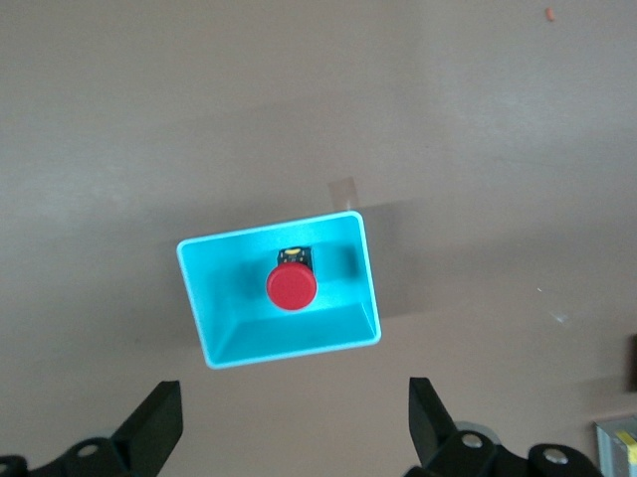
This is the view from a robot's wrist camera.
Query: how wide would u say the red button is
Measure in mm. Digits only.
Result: 38
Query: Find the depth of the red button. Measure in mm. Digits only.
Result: 291
